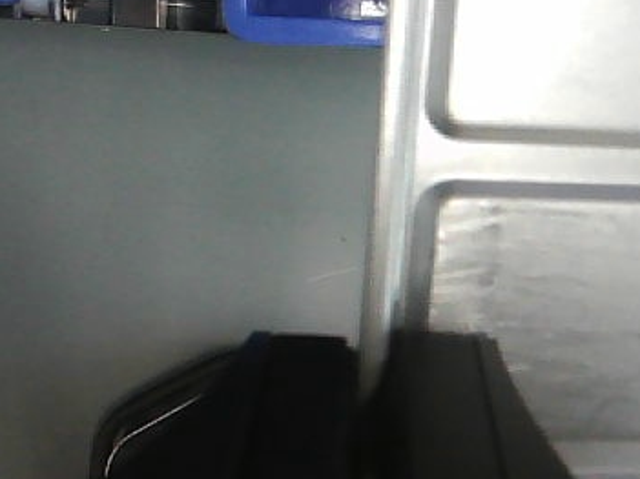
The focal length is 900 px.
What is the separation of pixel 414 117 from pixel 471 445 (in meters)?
0.05

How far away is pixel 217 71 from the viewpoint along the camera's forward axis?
98.5 cm

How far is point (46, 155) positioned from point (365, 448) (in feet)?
2.96

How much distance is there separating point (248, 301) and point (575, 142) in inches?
33.00

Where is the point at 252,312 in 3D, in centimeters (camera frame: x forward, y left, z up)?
(94.6, 7.0, -7.6)

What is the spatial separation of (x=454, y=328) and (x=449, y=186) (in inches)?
0.87

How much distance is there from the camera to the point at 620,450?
14.3 cm

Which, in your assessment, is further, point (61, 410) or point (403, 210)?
point (61, 410)

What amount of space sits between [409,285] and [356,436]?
37 millimetres

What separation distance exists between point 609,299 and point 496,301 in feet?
0.06

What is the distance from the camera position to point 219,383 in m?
0.10

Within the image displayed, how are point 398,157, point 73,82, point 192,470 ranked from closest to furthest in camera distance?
1. point 192,470
2. point 398,157
3. point 73,82

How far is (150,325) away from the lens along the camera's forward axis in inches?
38.71

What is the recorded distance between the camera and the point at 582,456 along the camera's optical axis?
0.14 metres

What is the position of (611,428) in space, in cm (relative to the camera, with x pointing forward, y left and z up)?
(14.2, -4.6, -3.0)

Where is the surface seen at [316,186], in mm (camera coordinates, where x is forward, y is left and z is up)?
(1031, 4, 61)

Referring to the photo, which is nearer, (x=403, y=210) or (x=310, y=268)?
(x=403, y=210)

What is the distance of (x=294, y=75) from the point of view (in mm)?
1006

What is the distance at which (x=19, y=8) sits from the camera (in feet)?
2.21

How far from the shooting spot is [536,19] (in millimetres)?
122

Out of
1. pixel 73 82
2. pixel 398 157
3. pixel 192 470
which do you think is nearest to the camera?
pixel 192 470

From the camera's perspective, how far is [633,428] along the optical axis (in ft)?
0.47

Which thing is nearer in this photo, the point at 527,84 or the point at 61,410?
the point at 527,84
